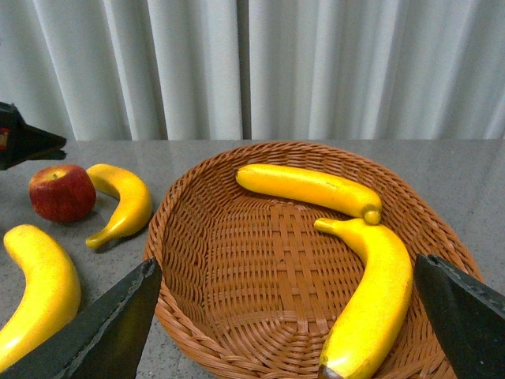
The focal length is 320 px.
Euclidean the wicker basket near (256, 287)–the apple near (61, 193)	0.251 m
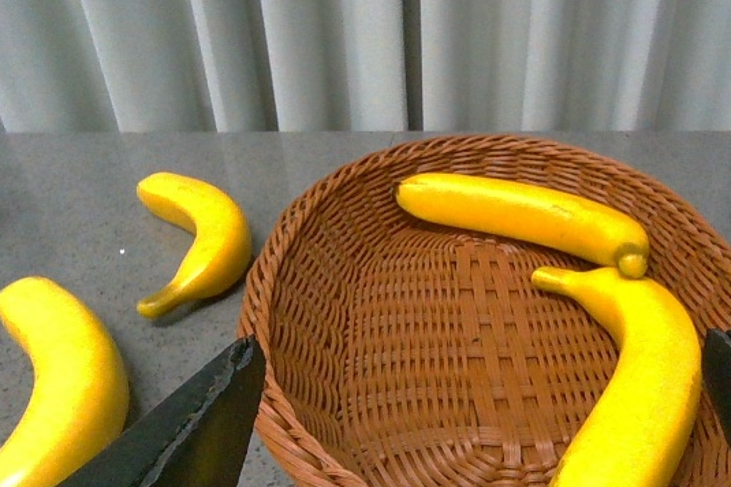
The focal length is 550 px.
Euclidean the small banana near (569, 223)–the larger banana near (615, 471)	0.184 m
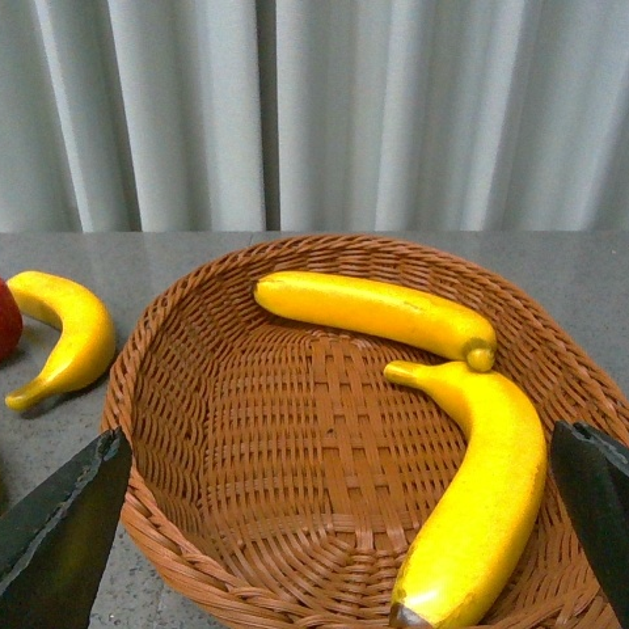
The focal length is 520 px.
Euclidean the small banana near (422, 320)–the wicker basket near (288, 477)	0.143 m
